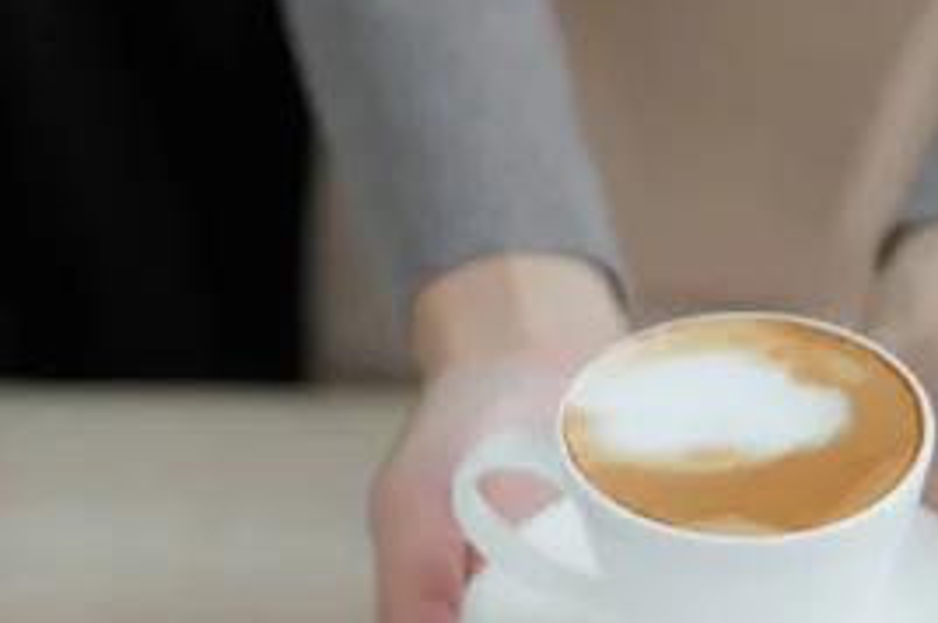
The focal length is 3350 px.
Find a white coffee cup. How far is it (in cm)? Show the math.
Location: (708, 579)
Edge pixels: (460, 526), (876, 610)
Span in pixels = √((876 - 460)² + (610 - 526)²) = 424 px
True span ≈ 10.8 cm
Depth = focal length × true span / span in pixels = 3350 × 10.8 / 424 = 85.3 cm
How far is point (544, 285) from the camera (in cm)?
106.4
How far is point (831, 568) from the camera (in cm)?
84.0
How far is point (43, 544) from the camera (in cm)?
105.2
